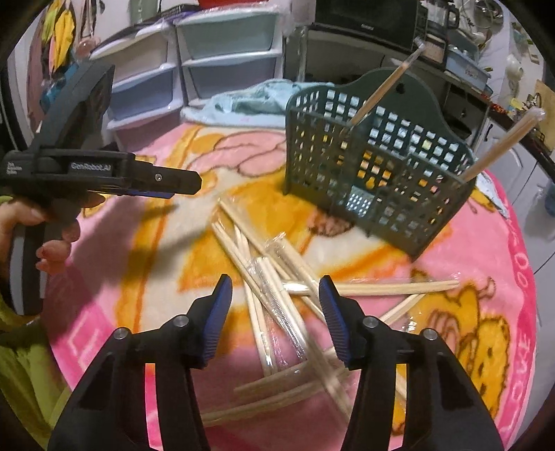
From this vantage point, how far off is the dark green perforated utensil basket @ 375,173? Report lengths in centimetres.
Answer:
17.1 cm
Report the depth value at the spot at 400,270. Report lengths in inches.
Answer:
7.3 in
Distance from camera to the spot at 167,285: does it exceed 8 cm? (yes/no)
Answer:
yes
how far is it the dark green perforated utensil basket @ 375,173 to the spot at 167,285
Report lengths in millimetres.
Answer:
215 mm
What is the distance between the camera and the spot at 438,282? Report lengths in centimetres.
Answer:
16.6 cm
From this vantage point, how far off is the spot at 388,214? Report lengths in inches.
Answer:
7.4 in
